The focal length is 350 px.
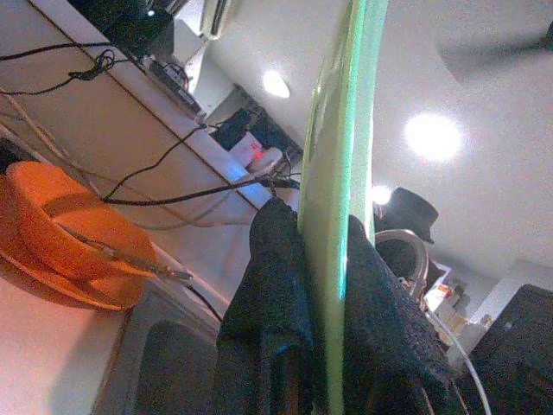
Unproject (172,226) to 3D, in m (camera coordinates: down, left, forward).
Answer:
(0.021, 0.175, 0.576)

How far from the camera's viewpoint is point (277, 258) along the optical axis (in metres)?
0.069

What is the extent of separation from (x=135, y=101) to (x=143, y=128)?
1.64 inches

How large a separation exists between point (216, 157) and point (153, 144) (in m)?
0.098

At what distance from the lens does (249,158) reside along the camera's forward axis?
2.091 feet

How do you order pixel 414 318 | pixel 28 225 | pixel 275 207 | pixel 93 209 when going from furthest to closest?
pixel 93 209, pixel 28 225, pixel 275 207, pixel 414 318

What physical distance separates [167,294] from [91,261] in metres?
0.230

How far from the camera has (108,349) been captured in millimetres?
324

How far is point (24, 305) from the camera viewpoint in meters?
0.282

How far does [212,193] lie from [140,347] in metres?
0.273

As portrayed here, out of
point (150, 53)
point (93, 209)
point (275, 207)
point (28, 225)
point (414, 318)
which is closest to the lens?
point (414, 318)

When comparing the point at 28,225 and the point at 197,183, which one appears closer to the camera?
the point at 28,225

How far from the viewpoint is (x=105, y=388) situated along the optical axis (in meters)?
0.280

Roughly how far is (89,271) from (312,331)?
338 mm

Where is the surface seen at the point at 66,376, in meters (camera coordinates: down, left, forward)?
(0.121, 0.157, 0.259)

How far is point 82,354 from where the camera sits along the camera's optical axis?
291mm

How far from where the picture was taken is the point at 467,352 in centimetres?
64.3

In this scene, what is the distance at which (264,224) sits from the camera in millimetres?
80

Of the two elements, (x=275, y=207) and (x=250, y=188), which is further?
(x=250, y=188)

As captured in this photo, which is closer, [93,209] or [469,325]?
[93,209]

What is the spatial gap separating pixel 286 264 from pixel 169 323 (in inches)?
18.06

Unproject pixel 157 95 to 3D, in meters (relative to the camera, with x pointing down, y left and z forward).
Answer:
(-0.178, 0.183, 0.525)

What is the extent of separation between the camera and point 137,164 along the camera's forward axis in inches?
21.16
